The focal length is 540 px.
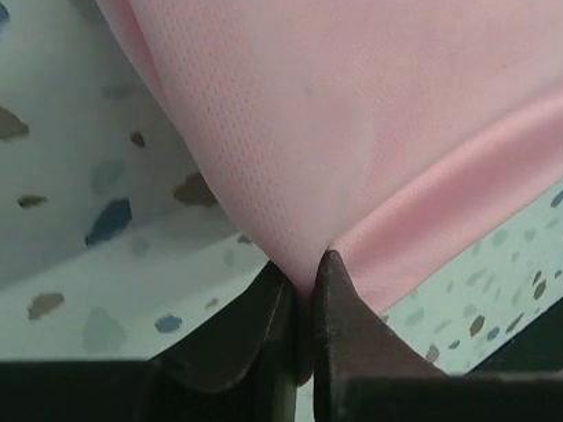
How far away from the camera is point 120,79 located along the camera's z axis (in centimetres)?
13.5

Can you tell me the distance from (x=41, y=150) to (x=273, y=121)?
0.057 metres

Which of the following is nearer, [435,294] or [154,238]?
[154,238]

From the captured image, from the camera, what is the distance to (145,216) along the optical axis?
0.160 m

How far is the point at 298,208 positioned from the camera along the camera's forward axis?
13.1cm

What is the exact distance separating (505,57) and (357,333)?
133mm

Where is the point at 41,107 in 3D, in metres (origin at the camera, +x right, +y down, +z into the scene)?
(-0.055, -0.024, 0.129)

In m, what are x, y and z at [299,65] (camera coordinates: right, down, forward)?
(0.005, -0.038, 0.138)

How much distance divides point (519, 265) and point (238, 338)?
0.292 meters

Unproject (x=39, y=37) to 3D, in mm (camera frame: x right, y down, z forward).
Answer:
(-53, -38, 120)

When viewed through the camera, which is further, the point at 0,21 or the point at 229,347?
the point at 0,21

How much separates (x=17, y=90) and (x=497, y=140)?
152mm

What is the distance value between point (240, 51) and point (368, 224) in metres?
0.074

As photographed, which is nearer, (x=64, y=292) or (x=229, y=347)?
(x=229, y=347)

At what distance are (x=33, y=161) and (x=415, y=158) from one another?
10.9 centimetres

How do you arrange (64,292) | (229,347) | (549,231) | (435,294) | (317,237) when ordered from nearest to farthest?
(229,347) < (317,237) < (64,292) < (435,294) < (549,231)

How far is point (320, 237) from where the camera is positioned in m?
0.138

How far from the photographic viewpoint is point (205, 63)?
11.6cm

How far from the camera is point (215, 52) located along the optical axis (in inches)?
4.59

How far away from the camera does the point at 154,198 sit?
159mm

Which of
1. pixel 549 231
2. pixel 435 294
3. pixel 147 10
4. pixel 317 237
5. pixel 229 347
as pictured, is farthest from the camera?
pixel 549 231

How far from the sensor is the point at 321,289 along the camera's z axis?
10.9cm

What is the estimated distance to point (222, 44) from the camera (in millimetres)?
117
